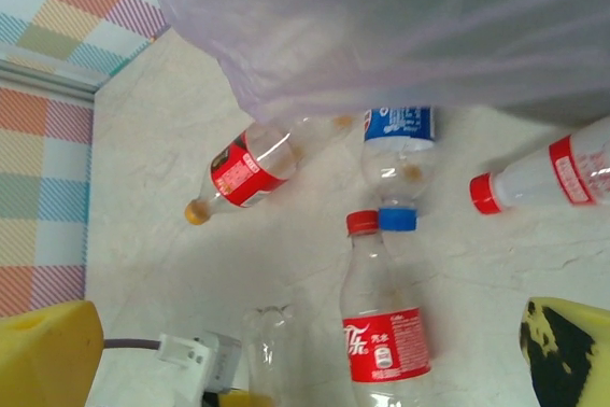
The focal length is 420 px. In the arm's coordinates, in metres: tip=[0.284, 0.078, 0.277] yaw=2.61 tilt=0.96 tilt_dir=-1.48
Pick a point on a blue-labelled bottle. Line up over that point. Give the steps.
Blue-labelled bottle: at (399, 134)
Where the gripper would land: (558, 289)
Gap right in the picture ≈ -0.082 m
Gap up in the picture ≈ 0.119 m
Picture right, in the arm's axes = (cos(yaw), sin(yaw)) = (cos(2.61), sin(2.61)) = (-0.862, 0.507)
Picture up, in the arm's axes = (-sin(yaw), cos(yaw)) = (-0.507, -0.862)
Move = gap right × picture right + gap up × picture up = -0.082 × (-0.862, 0.507) + 0.119 × (-0.507, -0.862) = (0.010, -0.144) m
Target = tip + move = (0.284, 0.078) + (0.010, -0.144) = (0.294, -0.066) m
Distance to move = √(0.010² + (-0.144)²) = 0.144 m
Already lined up (within 0.02 m)? 0.144 ≥ 0.02, so no
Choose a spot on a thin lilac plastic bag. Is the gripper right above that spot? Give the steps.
Thin lilac plastic bag: at (330, 6)
Where the gripper would land: (558, 289)
Gap right in the picture ≈ 0.024 m (as if seen from straight overhead; perspective puts the point's pixel left of the landing spot)
Gap up in the picture ≈ 0.058 m
Picture right, in the arm's axes = (cos(yaw), sin(yaw)) = (cos(2.61), sin(2.61)) = (-0.862, 0.507)
Picture up, in the arm's axes = (-sin(yaw), cos(yaw)) = (-0.507, -0.862)
Move = gap right × picture right + gap up × picture up = 0.024 × (-0.862, 0.507) + 0.058 × (-0.507, -0.862) = (-0.050, -0.038) m
Target = tip + move = (0.284, 0.078) + (-0.050, -0.038) = (0.234, 0.040) m
Distance to move = √((-0.050)² + (-0.038)²) = 0.063 m
Lined up (within 0.02 m)? 0.063 ≥ 0.02, so no
